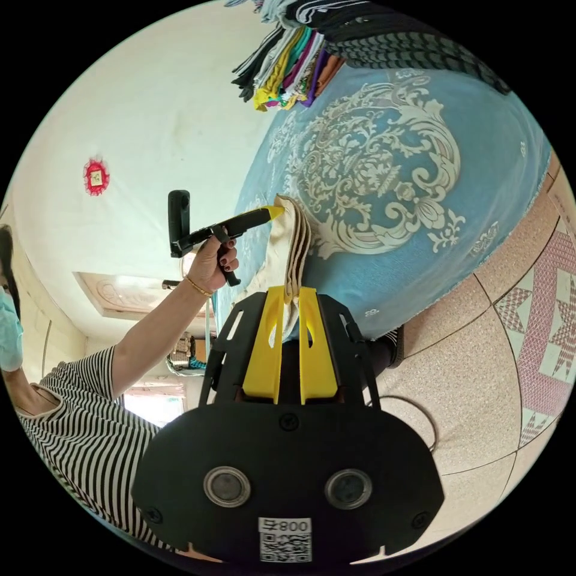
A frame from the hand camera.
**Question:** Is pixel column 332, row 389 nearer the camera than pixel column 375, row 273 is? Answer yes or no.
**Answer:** yes

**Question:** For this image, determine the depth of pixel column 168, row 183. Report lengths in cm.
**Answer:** roughly 67.8 cm

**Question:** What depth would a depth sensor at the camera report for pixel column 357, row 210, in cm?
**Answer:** roughly 18.6 cm

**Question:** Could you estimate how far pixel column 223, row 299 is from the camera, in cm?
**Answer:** roughly 105.2 cm

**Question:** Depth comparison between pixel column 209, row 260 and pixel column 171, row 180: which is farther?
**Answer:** pixel column 171, row 180

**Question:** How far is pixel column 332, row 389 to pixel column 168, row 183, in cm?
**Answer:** roughly 113.8 cm

